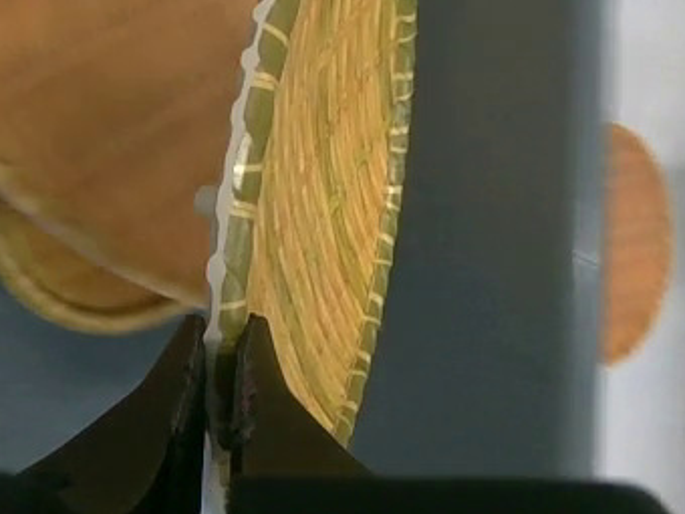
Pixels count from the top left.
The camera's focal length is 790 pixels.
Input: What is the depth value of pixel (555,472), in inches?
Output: 14.4
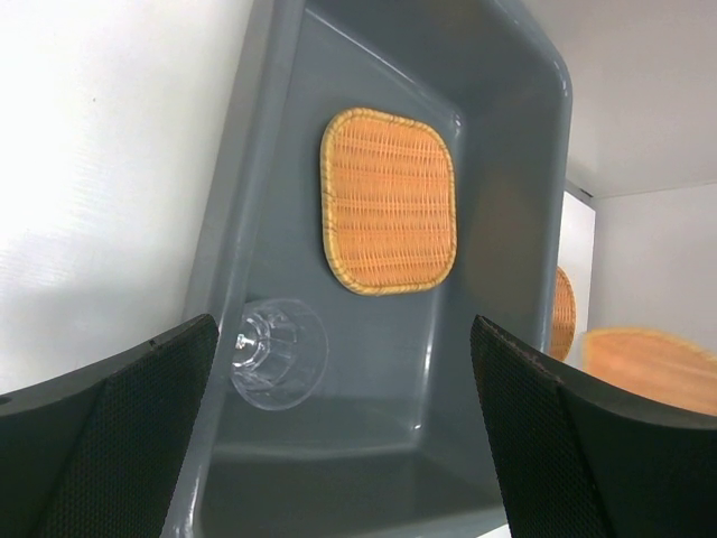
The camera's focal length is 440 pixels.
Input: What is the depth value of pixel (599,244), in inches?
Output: 34.6
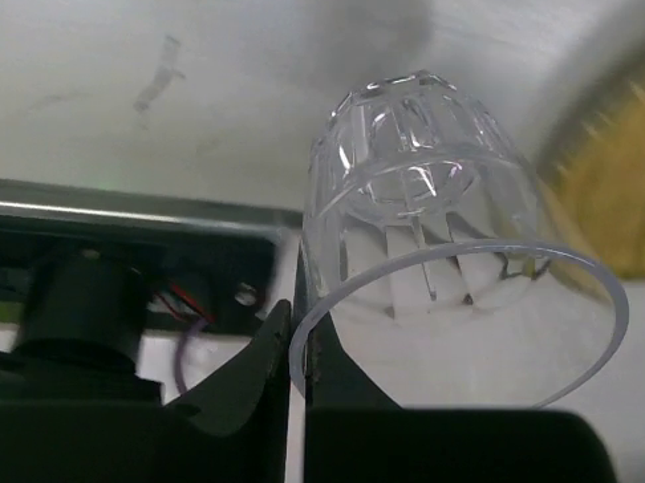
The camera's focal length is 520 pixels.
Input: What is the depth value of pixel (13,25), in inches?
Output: 7.6
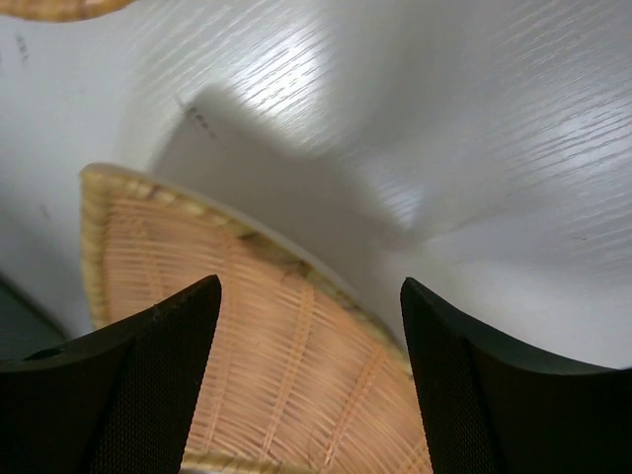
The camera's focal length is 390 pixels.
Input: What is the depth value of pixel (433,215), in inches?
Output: 5.9
